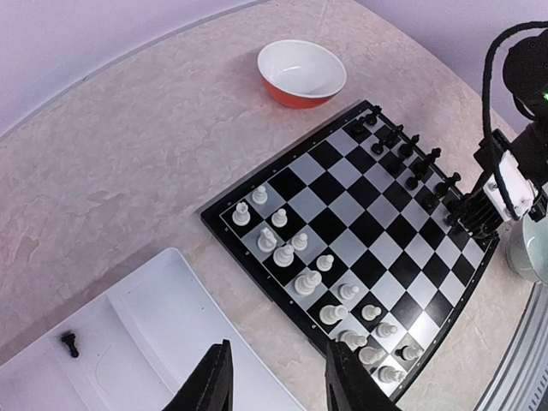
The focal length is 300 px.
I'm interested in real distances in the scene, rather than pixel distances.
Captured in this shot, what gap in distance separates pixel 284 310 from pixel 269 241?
0.068 meters

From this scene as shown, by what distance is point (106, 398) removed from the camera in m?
0.221

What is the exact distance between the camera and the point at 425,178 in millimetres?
362

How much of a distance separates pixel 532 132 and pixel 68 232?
0.491 meters

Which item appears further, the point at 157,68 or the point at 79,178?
the point at 157,68

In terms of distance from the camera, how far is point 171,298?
0.902ft

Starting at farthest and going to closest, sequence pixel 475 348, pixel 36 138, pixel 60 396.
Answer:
pixel 36 138 > pixel 475 348 > pixel 60 396

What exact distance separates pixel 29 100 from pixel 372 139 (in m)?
0.514

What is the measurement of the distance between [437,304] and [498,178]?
171 mm

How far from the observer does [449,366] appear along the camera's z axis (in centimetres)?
28.1

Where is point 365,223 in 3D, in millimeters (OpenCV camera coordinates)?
(98, 19, 321)

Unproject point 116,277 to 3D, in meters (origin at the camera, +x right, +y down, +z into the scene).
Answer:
(-0.162, 0.073, 0.275)

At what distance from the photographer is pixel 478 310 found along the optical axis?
314 millimetres

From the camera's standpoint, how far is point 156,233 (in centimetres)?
30.1

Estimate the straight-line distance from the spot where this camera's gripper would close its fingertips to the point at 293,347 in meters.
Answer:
0.200

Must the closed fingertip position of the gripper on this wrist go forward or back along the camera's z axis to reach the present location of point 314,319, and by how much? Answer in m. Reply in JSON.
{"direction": "forward", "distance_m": 0.178}

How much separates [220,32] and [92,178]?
1.058ft

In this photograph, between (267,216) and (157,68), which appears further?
(157,68)

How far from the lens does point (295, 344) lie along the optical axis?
0.275 meters

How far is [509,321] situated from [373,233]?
0.841 ft

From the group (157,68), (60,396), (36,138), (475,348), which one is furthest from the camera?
(157,68)

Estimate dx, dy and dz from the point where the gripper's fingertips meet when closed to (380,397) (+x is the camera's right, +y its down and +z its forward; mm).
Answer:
(24, -4, -34)

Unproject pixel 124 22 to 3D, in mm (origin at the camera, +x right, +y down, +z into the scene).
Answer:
(-239, -291, 378)

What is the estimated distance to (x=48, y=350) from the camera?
22.6 centimetres

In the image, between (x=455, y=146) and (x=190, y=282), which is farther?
(x=455, y=146)

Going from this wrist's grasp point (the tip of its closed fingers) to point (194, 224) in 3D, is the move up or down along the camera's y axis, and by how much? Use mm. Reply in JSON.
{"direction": "up", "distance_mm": 31}

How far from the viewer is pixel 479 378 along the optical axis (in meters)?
0.276
